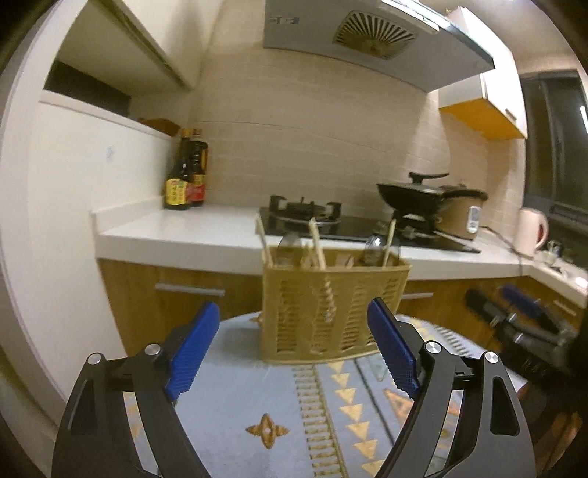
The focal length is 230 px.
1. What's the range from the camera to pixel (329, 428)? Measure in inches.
7.0 inches
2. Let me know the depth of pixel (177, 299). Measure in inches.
15.6 inches
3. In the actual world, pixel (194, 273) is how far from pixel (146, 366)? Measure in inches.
13.7 inches
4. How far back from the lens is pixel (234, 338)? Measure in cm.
31.2 centimetres
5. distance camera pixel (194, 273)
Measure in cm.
38.3 centimetres
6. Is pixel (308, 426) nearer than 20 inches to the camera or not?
Yes
